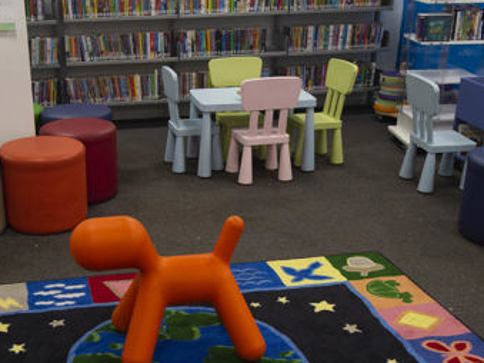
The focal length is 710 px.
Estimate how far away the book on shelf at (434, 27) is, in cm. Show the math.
Endpoints: (415, 28), (452, 28)
Actual span ~ 32.8 cm
Span in the image = 452 - 415 = 37 px
Distance from the camera = focal length * actual span / span in the image = 710 * 32.8 / 37 = 629.4 cm
